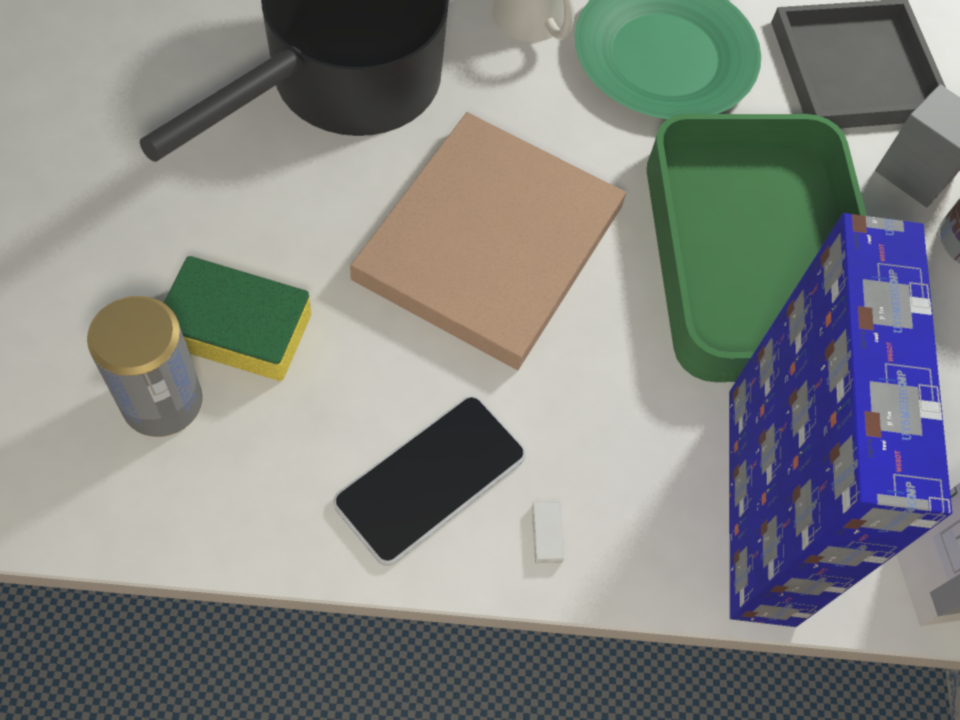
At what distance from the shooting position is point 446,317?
0.94 metres

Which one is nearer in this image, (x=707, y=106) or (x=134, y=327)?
(x=134, y=327)

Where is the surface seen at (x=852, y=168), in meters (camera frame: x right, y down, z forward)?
(0.344, -0.177, 1.023)

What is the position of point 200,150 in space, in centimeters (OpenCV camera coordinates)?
(-26.1, -19.6, 103.5)

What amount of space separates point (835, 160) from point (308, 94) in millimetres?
499

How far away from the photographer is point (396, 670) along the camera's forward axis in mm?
1461

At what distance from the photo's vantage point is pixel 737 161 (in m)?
1.07

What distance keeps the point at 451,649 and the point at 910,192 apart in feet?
2.69

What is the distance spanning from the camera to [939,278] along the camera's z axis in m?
1.03

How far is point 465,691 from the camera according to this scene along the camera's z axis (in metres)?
1.46

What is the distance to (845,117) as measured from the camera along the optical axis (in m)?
1.09

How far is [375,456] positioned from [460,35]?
1.525ft

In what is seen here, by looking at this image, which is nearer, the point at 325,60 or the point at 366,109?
the point at 366,109

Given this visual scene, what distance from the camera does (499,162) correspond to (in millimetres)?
1021

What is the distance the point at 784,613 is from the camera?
83.8 centimetres

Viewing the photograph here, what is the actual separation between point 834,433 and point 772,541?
0.424ft

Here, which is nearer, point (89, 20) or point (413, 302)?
point (413, 302)
